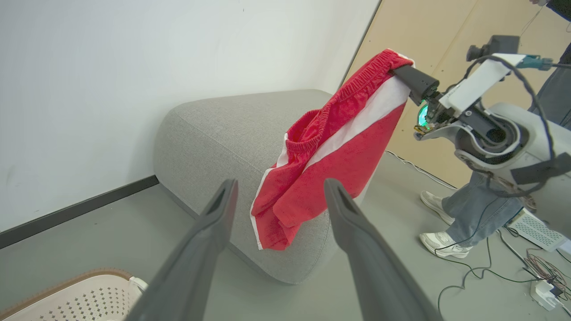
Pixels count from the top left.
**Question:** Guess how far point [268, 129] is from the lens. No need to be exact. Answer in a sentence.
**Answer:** The range from the camera to point [268, 129] is 57 cm.

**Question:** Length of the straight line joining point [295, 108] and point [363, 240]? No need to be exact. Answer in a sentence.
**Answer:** The 3D distance between point [295, 108] and point [363, 240] comes to 72 cm.

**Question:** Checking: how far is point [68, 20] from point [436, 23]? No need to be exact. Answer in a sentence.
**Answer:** A string stretched from point [68, 20] to point [436, 23] would measure 178 cm.

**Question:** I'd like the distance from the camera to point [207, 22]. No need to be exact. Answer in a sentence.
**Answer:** From where the picture was taken, point [207, 22] is about 58 cm away.

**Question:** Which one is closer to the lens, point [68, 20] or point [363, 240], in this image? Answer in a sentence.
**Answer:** Looking at point [68, 20] and point [363, 240], the camera sits closer to point [363, 240].

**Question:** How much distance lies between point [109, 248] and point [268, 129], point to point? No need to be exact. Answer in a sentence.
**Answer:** The vector from point [109, 248] to point [268, 129] has a length of 50 cm.

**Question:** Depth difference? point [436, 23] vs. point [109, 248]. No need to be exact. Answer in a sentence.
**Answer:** From the camera, point [436, 23] is more distant than point [109, 248] by 81 cm.

